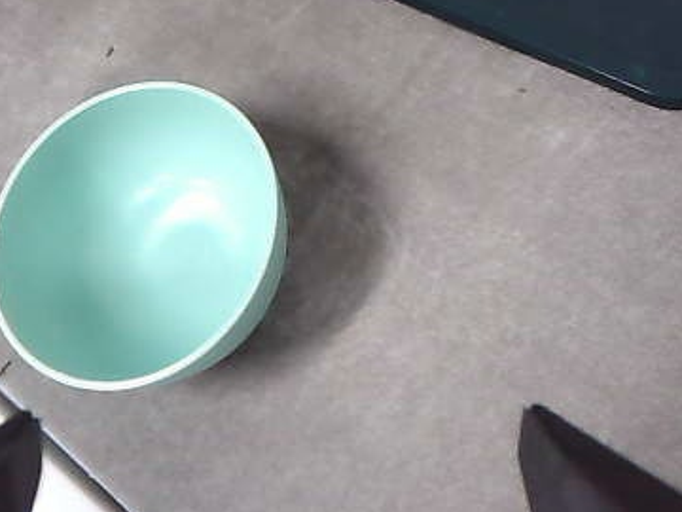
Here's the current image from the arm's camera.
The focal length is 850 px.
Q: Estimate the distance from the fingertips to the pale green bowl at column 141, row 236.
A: 25.6 cm
